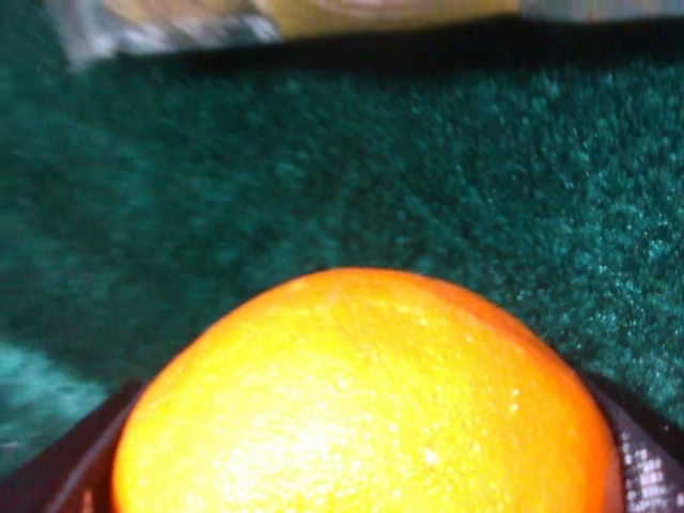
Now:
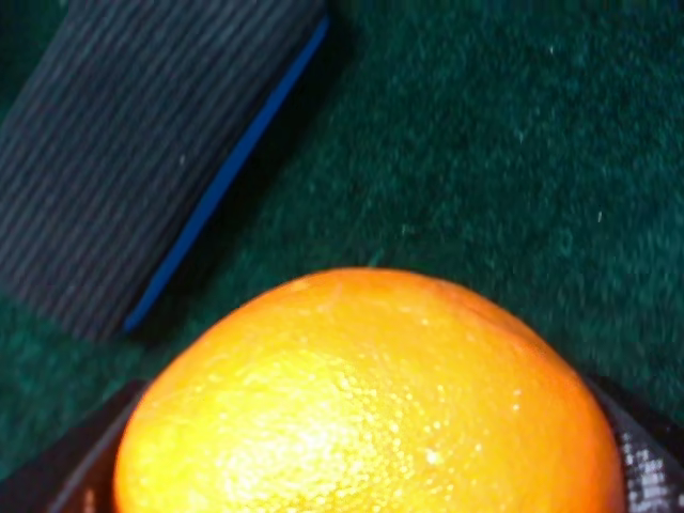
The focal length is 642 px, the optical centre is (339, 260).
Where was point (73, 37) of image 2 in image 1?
out of view
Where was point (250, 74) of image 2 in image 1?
out of view
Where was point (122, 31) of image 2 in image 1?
out of view
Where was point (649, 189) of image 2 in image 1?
out of view
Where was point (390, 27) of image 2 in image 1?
out of view
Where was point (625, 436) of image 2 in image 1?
on the gripper
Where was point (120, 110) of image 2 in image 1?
out of view
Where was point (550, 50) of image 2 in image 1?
out of view
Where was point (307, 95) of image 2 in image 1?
out of view
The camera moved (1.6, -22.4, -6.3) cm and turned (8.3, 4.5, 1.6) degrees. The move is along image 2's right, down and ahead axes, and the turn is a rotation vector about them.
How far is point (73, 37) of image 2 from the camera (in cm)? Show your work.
In image 1: out of view, so can't triangulate
Estimated depth ≈ 16.1 cm
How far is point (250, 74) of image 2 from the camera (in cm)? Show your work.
In image 1: out of view, so can't triangulate
Estimated depth ≈ 16.3 cm
